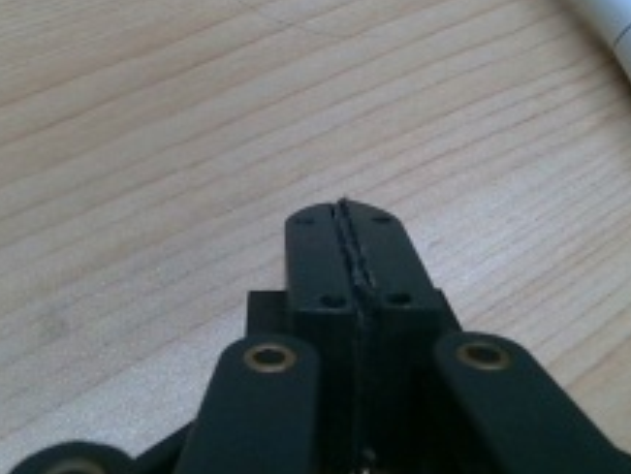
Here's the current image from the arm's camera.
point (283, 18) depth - 17.3 cm.
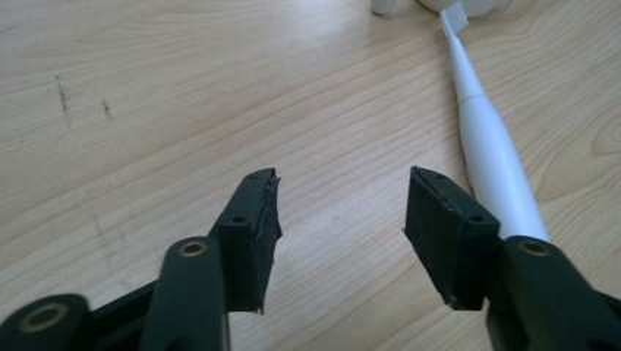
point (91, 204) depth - 15.9 cm.
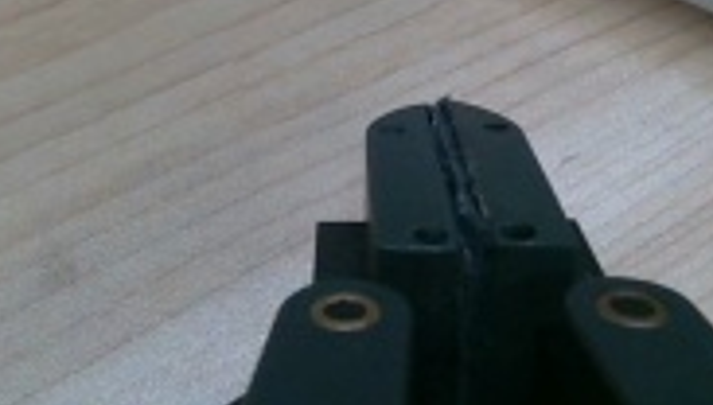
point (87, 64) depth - 14.9 cm.
